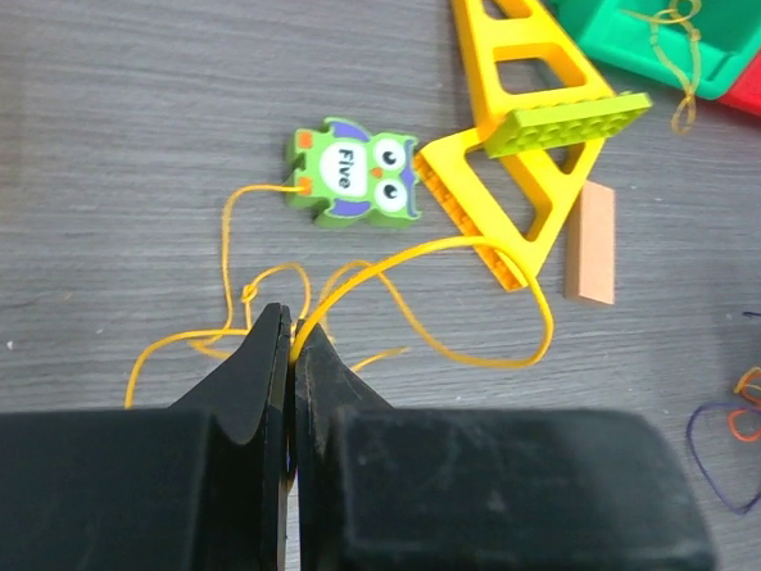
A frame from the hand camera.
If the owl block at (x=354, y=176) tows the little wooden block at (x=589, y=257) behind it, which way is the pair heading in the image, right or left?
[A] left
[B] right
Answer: A
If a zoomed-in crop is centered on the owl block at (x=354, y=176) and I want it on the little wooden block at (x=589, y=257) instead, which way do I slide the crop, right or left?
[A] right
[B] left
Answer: A
